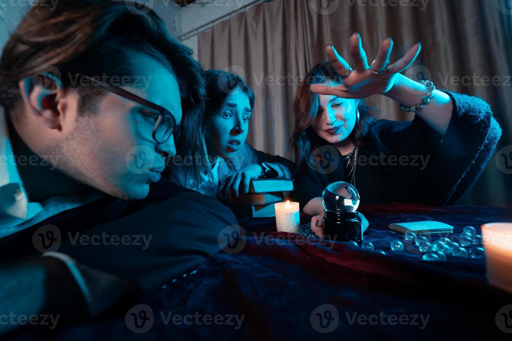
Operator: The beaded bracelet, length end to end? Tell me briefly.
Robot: 8.4 centimeters or so.
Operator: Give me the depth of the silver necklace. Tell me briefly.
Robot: Close to 93.9 centimeters.
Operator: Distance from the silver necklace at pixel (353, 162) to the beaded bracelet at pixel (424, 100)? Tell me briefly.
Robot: Approximately 31.1 centimeters.
